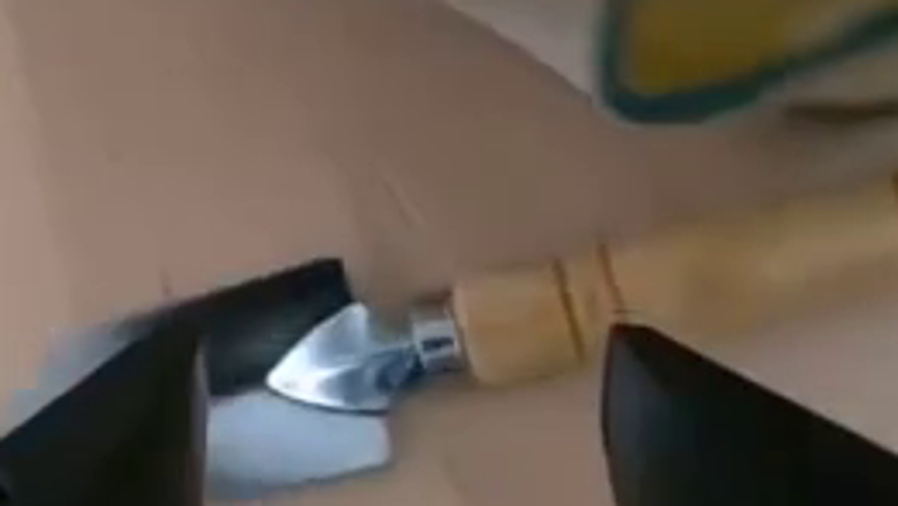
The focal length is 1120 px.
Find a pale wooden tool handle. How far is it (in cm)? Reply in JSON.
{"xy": [748, 270], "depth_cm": 17.5}
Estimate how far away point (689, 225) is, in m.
0.18
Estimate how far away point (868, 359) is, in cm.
16.9
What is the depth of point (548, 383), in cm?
17.7
